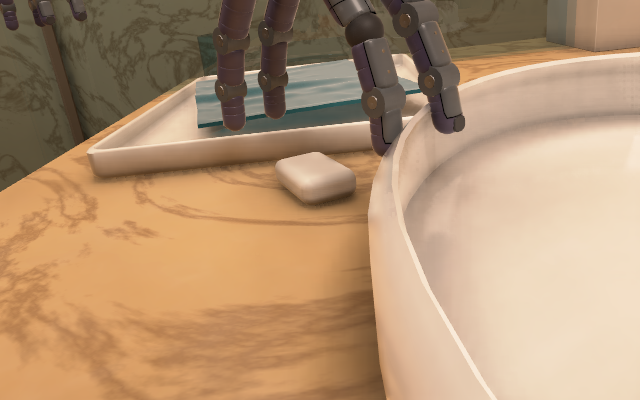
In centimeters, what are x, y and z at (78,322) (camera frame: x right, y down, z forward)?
(-12.8, 6.5, 28.2)

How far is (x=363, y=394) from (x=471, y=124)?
0.273 m

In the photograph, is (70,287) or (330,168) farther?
(330,168)

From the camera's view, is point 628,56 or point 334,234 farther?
point 628,56

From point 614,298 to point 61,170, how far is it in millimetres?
547

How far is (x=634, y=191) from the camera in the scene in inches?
12.36

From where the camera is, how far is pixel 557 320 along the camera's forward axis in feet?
0.685

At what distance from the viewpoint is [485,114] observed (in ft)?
1.415

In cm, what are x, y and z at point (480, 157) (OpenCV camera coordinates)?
(12.2, -3.2, 40.5)

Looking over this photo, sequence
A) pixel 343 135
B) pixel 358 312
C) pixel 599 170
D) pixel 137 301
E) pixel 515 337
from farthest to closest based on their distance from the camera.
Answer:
pixel 343 135
pixel 599 170
pixel 137 301
pixel 358 312
pixel 515 337

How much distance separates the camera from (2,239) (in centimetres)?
40.8

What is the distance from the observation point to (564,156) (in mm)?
385

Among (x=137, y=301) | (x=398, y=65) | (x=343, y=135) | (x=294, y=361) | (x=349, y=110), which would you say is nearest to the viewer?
(x=294, y=361)

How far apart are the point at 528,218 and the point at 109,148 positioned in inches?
17.25

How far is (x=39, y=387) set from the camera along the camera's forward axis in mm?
235

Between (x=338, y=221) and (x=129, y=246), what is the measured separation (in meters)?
0.145

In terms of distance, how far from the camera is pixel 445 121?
1.104ft

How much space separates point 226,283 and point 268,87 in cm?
21.1

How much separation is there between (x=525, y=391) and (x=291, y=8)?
0.333 meters

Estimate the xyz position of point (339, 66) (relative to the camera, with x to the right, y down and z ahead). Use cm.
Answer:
(3.1, -21.5, 85.9)

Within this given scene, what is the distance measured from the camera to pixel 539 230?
0.282 m

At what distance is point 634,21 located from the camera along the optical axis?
88.4 cm

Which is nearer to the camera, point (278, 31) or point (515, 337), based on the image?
point (515, 337)
